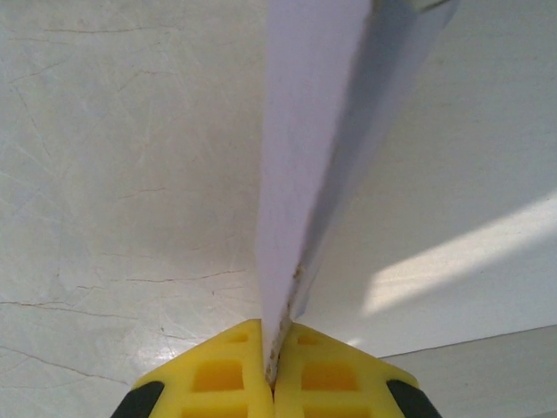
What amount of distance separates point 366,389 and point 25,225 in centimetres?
12.5

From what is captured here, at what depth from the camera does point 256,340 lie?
8.0 centimetres

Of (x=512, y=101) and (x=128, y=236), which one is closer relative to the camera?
(x=128, y=236)

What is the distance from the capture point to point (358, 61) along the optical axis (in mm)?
126

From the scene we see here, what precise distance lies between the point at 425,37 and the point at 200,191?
0.107 m

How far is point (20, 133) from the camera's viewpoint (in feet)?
0.388

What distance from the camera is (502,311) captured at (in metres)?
0.167

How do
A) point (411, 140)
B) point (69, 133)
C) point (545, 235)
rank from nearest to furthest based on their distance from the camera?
point (69, 133) < point (411, 140) < point (545, 235)

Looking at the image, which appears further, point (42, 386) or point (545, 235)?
point (545, 235)

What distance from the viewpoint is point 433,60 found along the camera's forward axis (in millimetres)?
141

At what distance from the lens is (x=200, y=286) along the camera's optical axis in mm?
134

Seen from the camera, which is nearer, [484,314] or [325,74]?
[325,74]

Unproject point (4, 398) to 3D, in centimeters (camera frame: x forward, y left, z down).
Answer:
(12.8, 10.3, 7.1)

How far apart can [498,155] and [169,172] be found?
0.139 m

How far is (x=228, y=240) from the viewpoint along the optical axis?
0.438 feet

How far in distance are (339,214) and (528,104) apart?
96mm

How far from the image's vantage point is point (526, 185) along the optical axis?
0.520 feet

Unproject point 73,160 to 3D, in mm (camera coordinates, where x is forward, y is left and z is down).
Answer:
(122, 73, -17)

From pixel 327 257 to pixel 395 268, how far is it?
0.105 ft

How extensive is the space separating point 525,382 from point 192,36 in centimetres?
21.9

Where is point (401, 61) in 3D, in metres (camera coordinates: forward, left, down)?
(0.138, -0.048, -0.058)

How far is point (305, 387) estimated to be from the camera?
6.9 centimetres

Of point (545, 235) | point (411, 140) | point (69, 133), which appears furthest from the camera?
point (545, 235)
